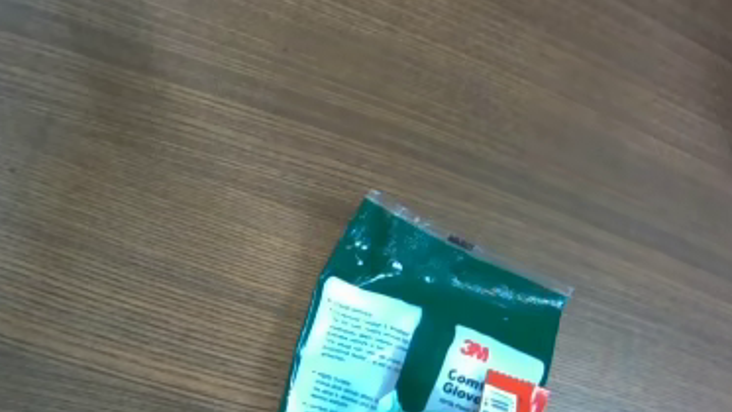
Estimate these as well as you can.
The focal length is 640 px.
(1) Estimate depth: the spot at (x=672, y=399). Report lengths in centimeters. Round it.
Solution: 39 cm
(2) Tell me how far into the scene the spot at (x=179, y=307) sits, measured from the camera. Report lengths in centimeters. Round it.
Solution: 28 cm
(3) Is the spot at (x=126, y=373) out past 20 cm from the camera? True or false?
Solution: True
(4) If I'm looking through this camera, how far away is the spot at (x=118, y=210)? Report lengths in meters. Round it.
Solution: 0.28 m
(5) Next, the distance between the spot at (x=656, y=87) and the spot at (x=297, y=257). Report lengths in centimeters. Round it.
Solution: 25 cm
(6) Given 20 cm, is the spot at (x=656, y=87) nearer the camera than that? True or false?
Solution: False
